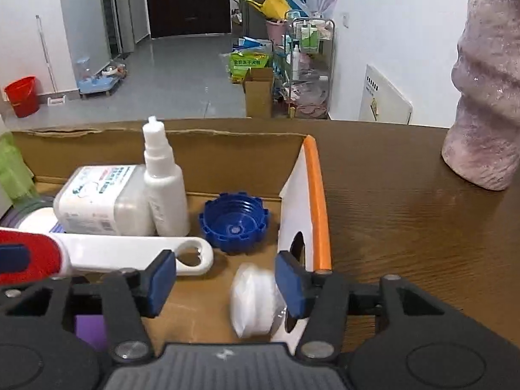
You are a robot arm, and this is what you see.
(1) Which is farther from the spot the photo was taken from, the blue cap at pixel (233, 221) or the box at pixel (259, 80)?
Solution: the box
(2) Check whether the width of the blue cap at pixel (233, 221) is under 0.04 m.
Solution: no
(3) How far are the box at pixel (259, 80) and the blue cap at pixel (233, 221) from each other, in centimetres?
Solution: approx. 186.4 cm
